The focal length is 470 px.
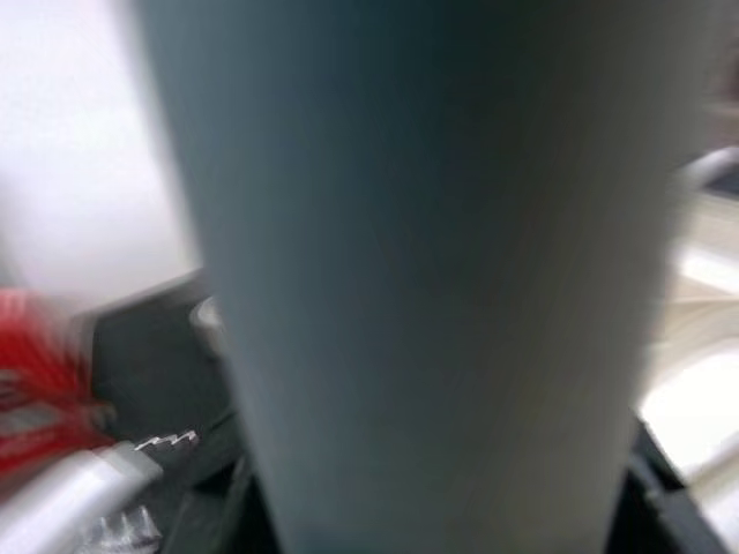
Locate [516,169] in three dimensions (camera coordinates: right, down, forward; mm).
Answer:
(13, -9, 41)

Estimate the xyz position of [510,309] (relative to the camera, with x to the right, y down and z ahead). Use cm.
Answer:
(1.4, 0.4, 4.7)

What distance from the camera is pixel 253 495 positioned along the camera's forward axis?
0.213 ft

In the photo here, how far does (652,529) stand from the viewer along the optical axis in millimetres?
60

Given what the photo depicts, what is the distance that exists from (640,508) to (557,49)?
0.058m

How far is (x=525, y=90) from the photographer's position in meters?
0.039

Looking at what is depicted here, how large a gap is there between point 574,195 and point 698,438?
30.1 cm

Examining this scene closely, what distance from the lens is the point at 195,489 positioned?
0.065 meters

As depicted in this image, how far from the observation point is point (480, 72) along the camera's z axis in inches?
1.53

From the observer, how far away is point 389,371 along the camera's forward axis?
0.051 m

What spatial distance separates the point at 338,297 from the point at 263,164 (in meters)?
0.015

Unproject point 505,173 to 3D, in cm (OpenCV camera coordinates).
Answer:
(1.2, -0.9, 4.1)

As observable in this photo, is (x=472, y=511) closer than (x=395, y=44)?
No

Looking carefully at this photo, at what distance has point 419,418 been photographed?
0.174 ft

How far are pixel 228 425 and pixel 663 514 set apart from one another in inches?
2.47

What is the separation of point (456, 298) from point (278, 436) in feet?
0.105

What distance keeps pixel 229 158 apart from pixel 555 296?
0.115 ft

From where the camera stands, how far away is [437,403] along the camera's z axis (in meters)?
0.052

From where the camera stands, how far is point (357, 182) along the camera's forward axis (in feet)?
0.139
